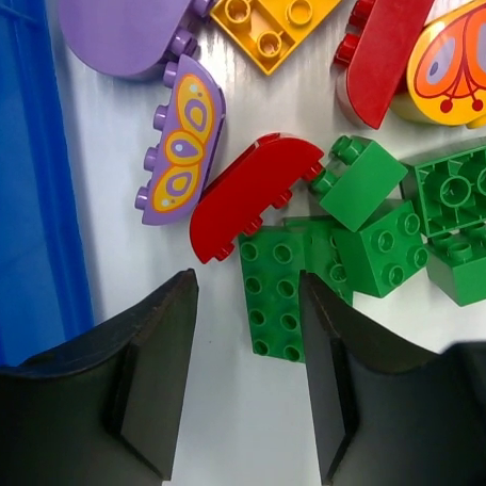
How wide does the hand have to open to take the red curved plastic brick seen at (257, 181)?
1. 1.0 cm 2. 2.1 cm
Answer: 2
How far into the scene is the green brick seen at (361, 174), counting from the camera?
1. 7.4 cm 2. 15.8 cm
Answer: 2
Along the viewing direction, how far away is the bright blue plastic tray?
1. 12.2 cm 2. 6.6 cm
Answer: 1
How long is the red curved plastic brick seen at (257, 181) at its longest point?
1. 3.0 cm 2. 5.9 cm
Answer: 2
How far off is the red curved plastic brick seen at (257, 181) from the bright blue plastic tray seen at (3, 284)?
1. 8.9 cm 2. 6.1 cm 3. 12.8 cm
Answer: 1
